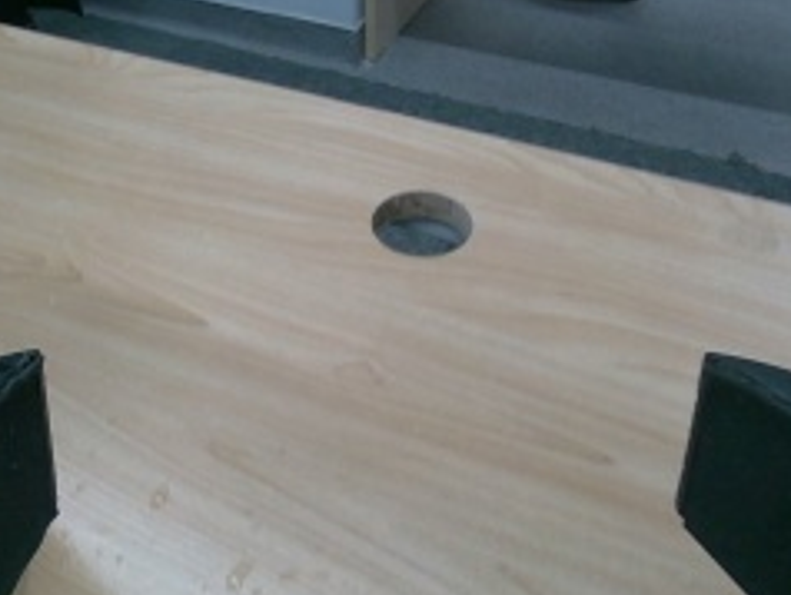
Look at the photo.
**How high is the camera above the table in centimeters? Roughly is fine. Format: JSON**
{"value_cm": 24}

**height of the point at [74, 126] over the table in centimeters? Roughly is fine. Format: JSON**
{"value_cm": 0}

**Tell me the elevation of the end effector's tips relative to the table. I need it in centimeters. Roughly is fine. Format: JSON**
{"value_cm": 15}

